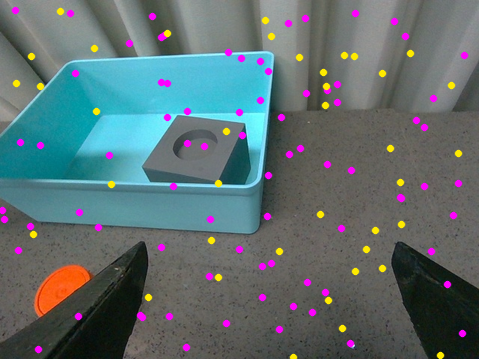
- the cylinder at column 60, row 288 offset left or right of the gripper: Left: 15 cm.
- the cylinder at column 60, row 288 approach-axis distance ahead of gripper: 9 cm.
